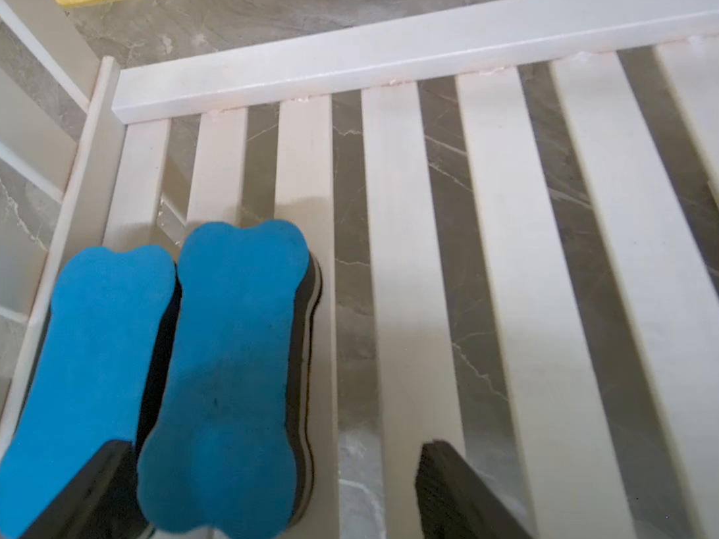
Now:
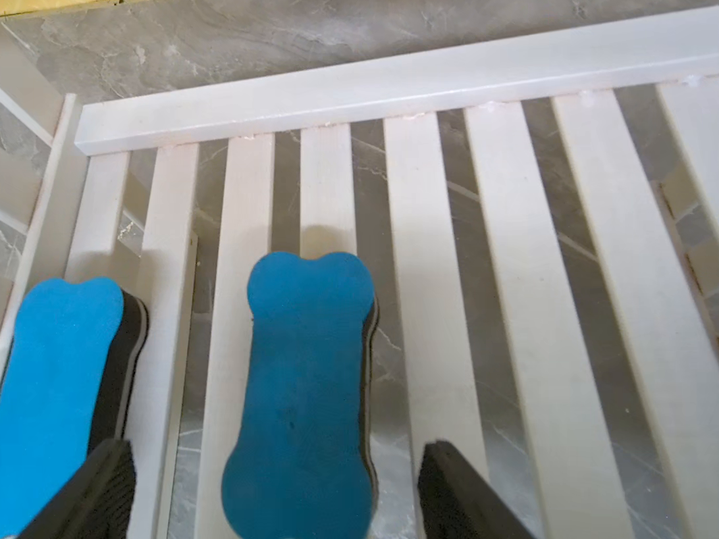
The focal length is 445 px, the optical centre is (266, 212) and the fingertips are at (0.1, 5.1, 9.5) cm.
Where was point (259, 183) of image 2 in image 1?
[316, 152]
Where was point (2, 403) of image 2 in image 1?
[37, 383]
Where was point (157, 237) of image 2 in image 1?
[204, 209]
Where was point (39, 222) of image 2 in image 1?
[76, 190]
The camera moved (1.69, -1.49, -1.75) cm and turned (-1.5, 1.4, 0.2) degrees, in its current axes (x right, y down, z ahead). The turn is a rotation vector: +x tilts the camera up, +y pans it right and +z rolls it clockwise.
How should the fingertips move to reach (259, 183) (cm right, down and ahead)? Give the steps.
In image 1: (316, 152)
Lens distortion: small
Corrected for the turn = (316, 152) rotated by (1.5, -1.4, -0.2) degrees = (305, 140)
Parallax in x = 305 - 259 = 46 px
Pixels from centre = 305 - 266 = 39 px
Depth = (focal length × move right - pixels from centre × move ahead) / parallax = (445 × 1.69 - 39 × (-1.75)) / 46 = (752.05 - (-68.25)) / 46 = 820.3 / 46 = 17.8 cm
Right of the camera = (x - centre x) × depth / focal length = (259 - 266) × 17.8 / 445 = -0.3 cm
Down from the camera = (y - centre y) × depth / focal length = (183 - 212) × 17.8 / 445 = -1.2 cm
Offset = (right, down, depth) - fingertips = (-0.3, -1.2, 17.8) - (0.1, 5.1, 9.5) = (-0.4, -6.3, 8.3) cm
Would the fingertips close on that exact spot? no
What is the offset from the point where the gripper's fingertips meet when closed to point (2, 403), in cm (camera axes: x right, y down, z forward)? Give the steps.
In image 1: (37, 383)
Lens distortion: small, but non-square pixels can throw off triangulation
Estimated depth ≈ 13.8 cm
Right of the camera ≈ -8.2 cm
Down from the camera ≈ 5.5 cm
Offset = (right, down, depth) - fingertips = (-8.2, 5.5, 13.8) - (0.1, 5.1, 9.5) = (-8.3, 0.4, 4.3) cm
Would the fingertips close on that exact spot? no
